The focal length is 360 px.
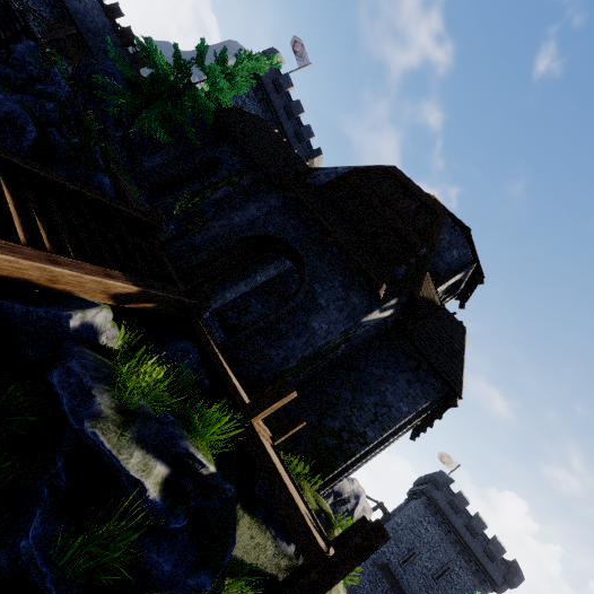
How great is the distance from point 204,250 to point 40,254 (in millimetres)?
6908

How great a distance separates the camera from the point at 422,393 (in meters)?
12.4

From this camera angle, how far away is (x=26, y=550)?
4159mm

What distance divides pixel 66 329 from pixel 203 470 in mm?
2944

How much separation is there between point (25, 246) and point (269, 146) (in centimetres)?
1700

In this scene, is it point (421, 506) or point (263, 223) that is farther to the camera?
point (421, 506)

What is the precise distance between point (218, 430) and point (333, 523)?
6.69 meters

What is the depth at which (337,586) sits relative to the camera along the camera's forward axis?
962cm

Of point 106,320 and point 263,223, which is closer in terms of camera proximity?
point 106,320

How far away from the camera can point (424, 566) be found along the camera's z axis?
35098 mm

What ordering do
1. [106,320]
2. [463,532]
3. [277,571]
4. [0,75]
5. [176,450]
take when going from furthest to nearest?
[463,532] > [0,75] > [277,571] > [106,320] > [176,450]

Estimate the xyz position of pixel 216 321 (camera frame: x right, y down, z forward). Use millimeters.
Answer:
(-4517, 1395, 20819)

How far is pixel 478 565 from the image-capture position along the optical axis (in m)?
34.3

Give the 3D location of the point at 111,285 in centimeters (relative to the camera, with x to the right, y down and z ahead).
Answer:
(-331, -21, 672)

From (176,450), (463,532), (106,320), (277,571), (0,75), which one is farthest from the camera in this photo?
(463,532)

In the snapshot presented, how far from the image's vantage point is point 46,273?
5.88 m

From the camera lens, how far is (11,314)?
5348 millimetres

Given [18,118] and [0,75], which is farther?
[0,75]

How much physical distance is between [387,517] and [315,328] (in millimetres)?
39089

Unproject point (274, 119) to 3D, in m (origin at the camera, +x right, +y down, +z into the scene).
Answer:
(-2.13, -18.26, 37.96)

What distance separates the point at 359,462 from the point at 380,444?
936 millimetres

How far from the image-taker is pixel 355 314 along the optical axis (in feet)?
35.6

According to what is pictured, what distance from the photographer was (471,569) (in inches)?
1360
